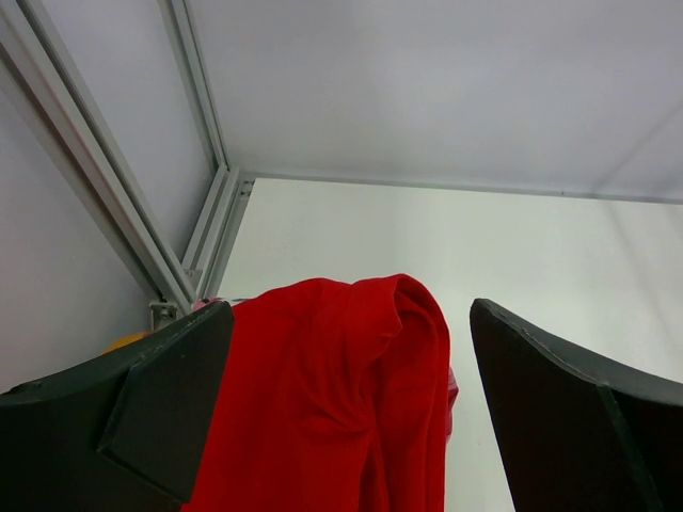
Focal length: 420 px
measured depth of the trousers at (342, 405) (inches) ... 9
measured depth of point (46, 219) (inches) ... 14
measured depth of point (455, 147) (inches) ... 28
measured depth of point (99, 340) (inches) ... 17
